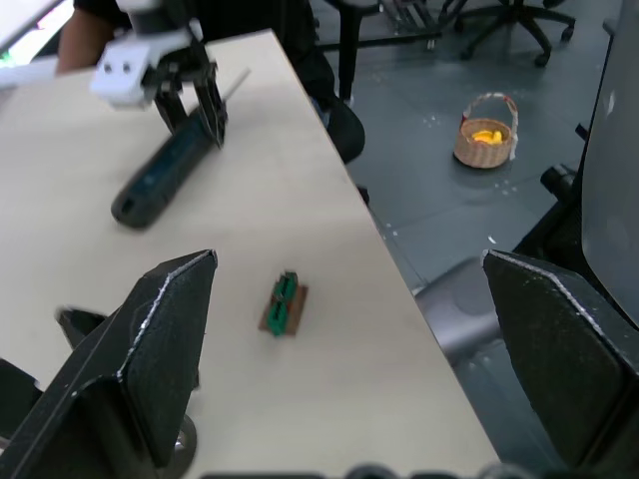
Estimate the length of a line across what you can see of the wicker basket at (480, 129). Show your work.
Real span ≈ 17.8 cm
Opposite edges: (459, 128), (516, 132)
Span in pixels = sqrt((516 - 459)^2 + (132 - 128)^2) = 57 px
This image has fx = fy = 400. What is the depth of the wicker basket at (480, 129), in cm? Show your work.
Depth = focal length * real span / span in pixels = 400 * 17.8 / 57 = 124.9 cm
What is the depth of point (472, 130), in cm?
134.9
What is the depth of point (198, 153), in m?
0.387
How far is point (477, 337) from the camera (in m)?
0.408
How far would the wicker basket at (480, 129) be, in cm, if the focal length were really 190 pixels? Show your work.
Depth = focal length * real span / span in pixels = 190 * 17.8 / 57 = 59.3 cm
